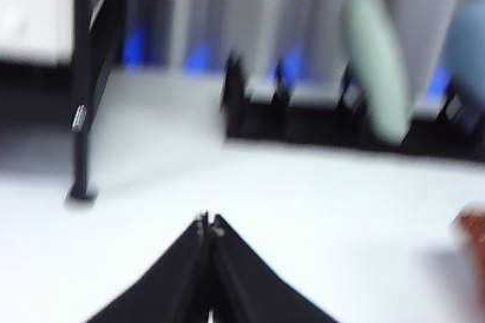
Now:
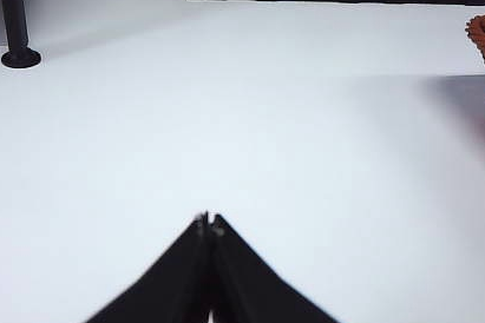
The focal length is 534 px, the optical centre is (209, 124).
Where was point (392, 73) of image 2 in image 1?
[395, 239]
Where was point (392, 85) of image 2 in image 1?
[394, 252]
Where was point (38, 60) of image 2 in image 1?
[94, 201]
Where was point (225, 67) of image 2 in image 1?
[249, 220]
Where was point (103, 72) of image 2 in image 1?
[146, 217]
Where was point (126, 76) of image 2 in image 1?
[165, 223]
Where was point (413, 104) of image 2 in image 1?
[410, 275]
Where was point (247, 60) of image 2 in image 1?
[269, 214]
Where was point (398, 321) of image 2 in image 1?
out of view
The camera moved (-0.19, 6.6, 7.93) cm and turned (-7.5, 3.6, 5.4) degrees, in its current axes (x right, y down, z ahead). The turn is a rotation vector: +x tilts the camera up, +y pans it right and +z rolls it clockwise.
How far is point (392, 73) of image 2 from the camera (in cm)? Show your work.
In image 1: (395, 239)
Lens distortion: small
Corrected for the turn = (395, 239) rotated by (7.5, -3.6, -5.4) degrees = (362, 150)
Shift in y = 150 − 73 = 77 px
Pixels from centre = 150 − 124 = 26 px
Depth = (focal length × move down − pixels from centre × move ahead) / shift = (534 × 6.6 − 26 × 7.93) / 77 = (3524.4 − 206.18) / 77 = 3318.22 / 77 = 43.1 cm
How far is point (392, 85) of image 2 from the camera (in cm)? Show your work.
In image 1: (394, 252)
Lens distortion: small
Corrected for the turn = (394, 252) rotated by (7.5, -3.6, -5.4) degrees = (361, 163)
Shift in y = 163 − 85 = 78 px
Pixels from centre = 163 − 124 = 39 px
Depth = (focal length × move down − pixels from centre × move ahead) / shift = (534 × 6.6 − 39 × 7.93) / 78 = (3524.4 − 309.27) / 78 = 3215.13 / 78 = 41.2 cm
